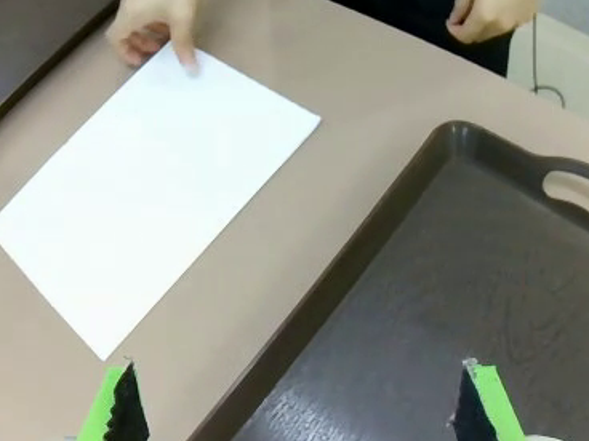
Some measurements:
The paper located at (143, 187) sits 536 millimetres from the camera.
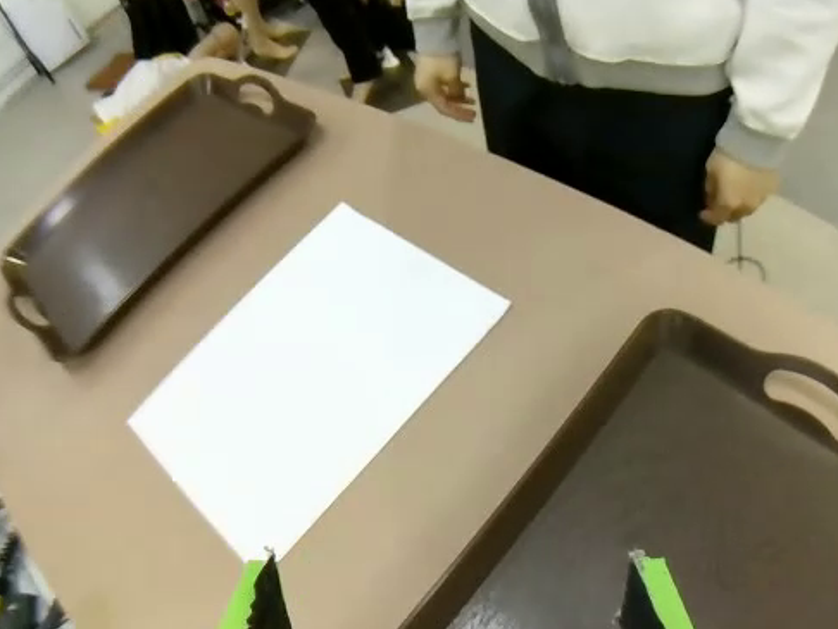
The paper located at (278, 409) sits 502 millimetres from the camera.
